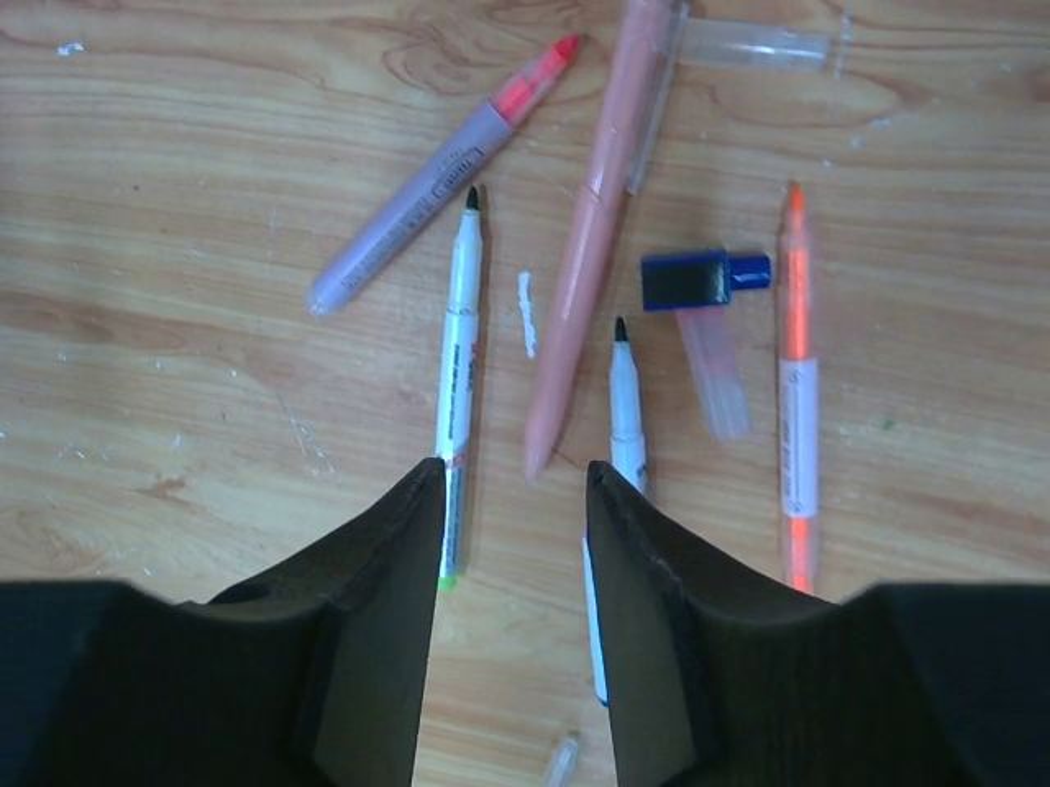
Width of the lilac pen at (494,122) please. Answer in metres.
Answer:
0.011 m
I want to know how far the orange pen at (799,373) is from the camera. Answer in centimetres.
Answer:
17.1 cm
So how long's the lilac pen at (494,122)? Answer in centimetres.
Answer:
10.5 cm
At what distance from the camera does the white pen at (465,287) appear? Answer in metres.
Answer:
0.181 m
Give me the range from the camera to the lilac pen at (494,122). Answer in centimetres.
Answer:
16.2 cm
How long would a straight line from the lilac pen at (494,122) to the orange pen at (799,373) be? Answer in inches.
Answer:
4.1 in
